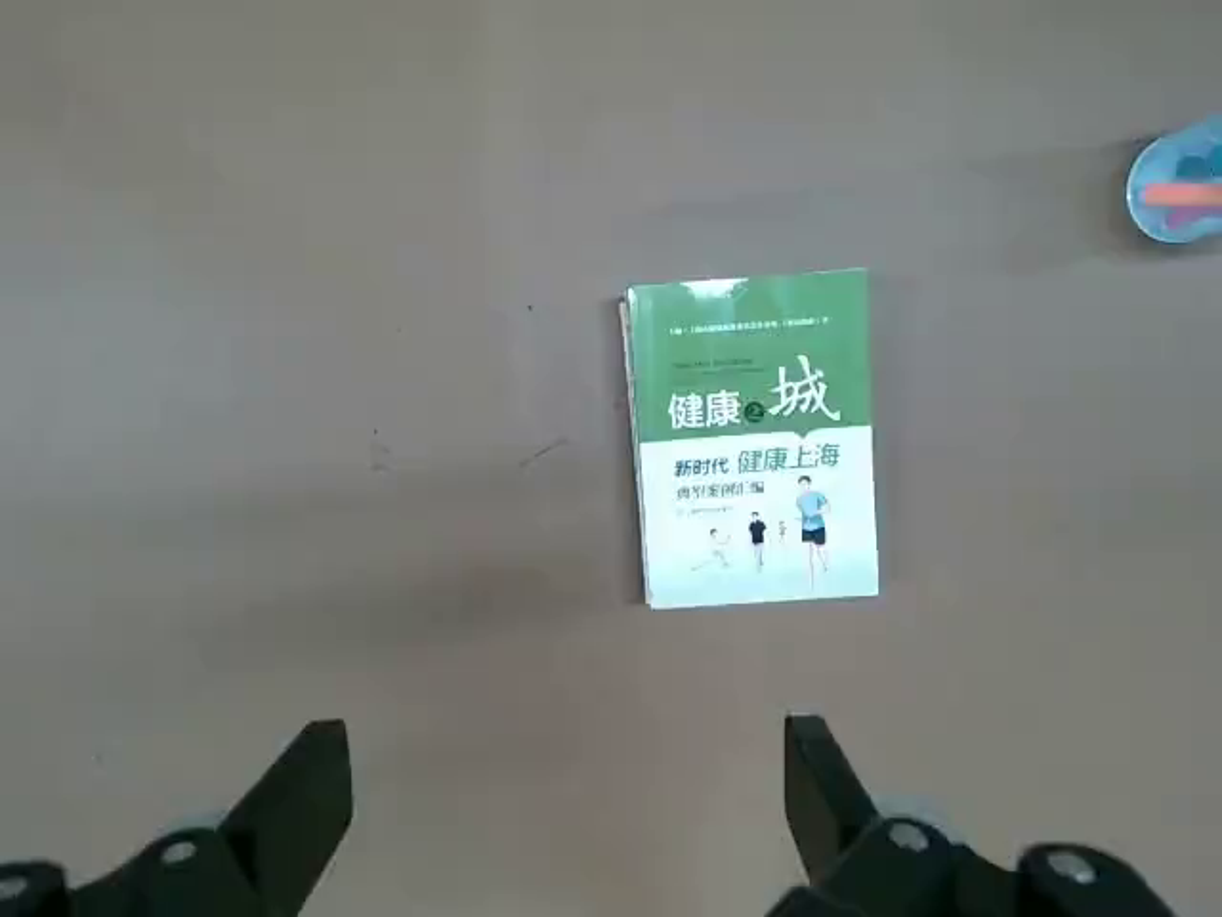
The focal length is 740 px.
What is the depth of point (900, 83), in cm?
55.6
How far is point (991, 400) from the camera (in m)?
0.58
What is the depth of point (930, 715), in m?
0.61
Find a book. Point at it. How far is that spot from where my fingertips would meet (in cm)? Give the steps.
Where the fingertips would meet: pixel (573, 721), depth ≈ 15.6 cm
Book: pixel (749, 367), depth ≈ 53.7 cm
Ahead = object depth - fingertip depth = 53.7 - 15.6 = 38.1 cm
Right of the fingertips ≈ 10.7 cm
Down from the fingertips ≈ -12.3 cm
Straight-line distance = sqrt(ahead^2 + right^2 + down^2) = sqrt(38.1^2 + 10.7^2 + (-12.3)^2) = 41.4 cm
